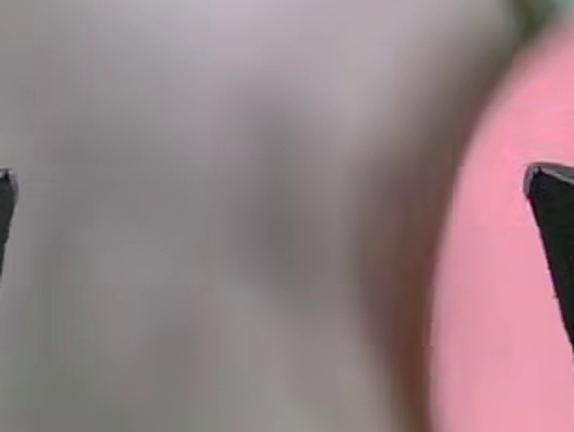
more remote of pixel (x=548, y=227) and pixel (x=335, y=404) = pixel (x=335, y=404)
pixel (x=150, y=72) depth value (m) = 0.199
range to pixel (x=268, y=335) (m) = 0.186
pixel (x=165, y=152) range from camera (m) = 0.193
depth to pixel (x=137, y=172) (m) = 0.187
pixel (x=328, y=395) camera range (m) = 0.187
